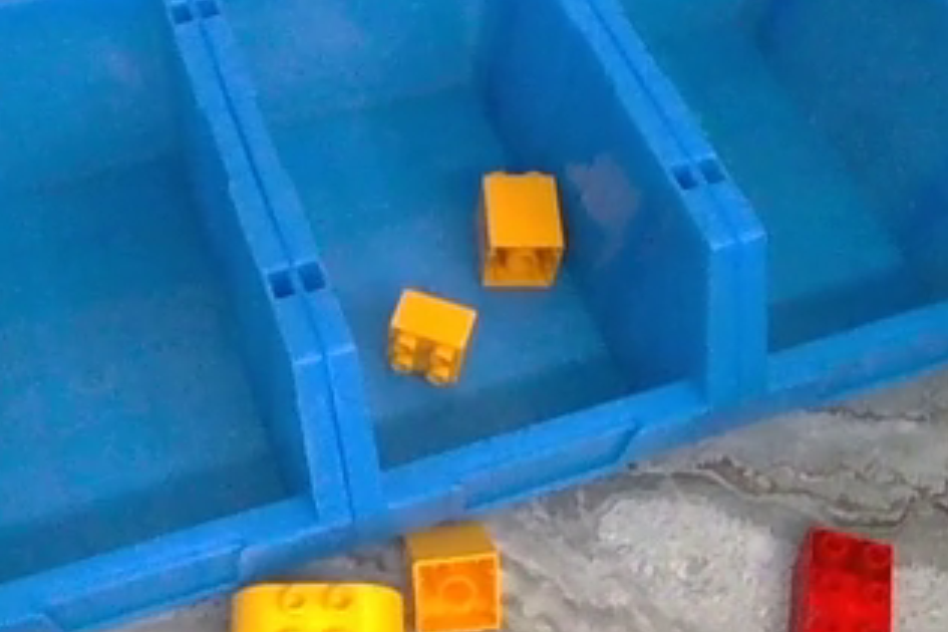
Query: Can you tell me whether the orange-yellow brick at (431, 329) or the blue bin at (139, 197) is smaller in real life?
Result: The orange-yellow brick.
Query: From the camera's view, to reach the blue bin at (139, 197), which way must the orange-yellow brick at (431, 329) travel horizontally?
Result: Left.
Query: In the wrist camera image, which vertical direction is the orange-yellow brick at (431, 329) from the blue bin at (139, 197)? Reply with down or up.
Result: Down.
